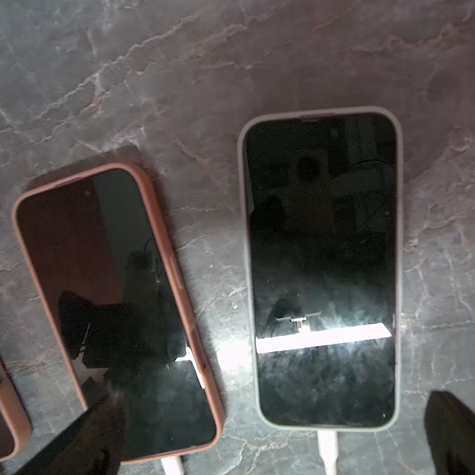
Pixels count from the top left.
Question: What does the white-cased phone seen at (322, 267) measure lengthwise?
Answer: ~14.9 cm

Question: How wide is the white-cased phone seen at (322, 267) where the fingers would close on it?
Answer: ~7.4 cm

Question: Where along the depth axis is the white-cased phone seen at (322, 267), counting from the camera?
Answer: ~15.4 cm

